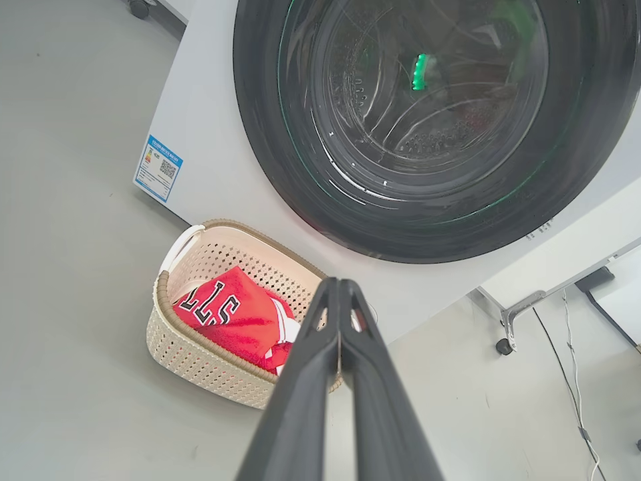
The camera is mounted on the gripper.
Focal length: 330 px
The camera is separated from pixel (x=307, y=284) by 0.532 metres.
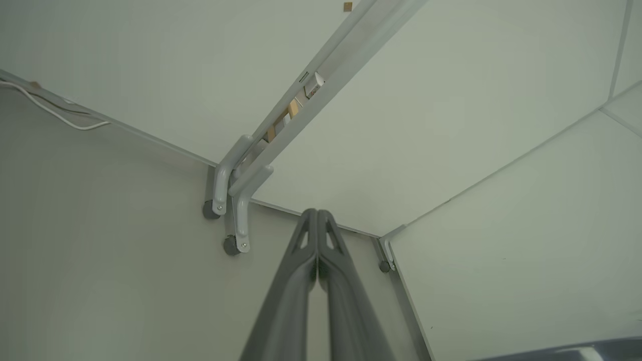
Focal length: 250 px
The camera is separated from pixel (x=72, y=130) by 0.530 metres.
